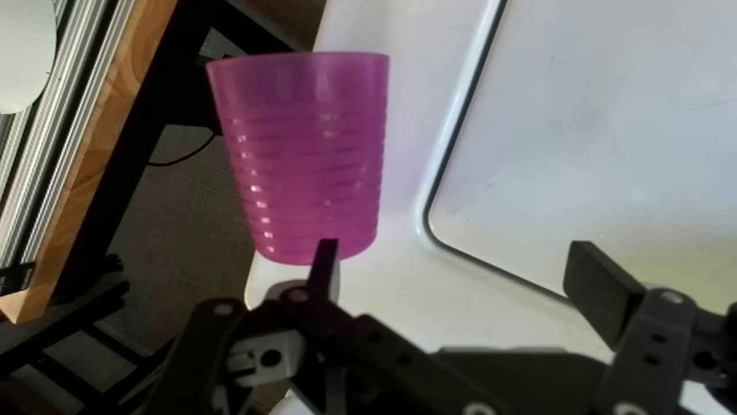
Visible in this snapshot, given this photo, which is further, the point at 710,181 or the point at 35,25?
the point at 35,25

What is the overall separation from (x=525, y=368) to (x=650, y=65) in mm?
143

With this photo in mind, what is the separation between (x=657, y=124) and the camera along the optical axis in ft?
0.558

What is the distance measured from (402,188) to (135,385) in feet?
4.494

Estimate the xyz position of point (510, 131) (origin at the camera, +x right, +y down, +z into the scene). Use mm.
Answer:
(63, -35, 192)

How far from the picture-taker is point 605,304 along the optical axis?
132 mm

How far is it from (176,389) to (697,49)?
205mm

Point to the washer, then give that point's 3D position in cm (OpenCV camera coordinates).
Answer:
(576, 144), at (8.8, -2.8, 18.2)

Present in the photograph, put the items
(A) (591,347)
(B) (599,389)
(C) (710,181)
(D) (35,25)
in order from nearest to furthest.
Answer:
1. (B) (599,389)
2. (C) (710,181)
3. (A) (591,347)
4. (D) (35,25)

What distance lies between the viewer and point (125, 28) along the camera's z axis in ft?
1.190

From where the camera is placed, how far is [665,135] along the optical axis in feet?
0.556

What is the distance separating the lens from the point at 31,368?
1.268 metres

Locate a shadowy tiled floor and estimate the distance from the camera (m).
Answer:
[189,214], 1.422 m

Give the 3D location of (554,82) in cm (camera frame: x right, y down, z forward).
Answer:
(7.9, -5.5, 18.3)

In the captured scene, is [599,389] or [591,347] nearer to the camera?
[599,389]

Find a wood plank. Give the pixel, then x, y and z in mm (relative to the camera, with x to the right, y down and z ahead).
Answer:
(126, 70), at (-224, -127, 386)

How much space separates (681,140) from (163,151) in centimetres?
150.0

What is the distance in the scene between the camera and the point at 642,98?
17.1 cm

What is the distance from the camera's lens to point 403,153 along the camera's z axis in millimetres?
209

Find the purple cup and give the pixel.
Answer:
(310, 155)

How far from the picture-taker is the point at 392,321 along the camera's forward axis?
0.220 m
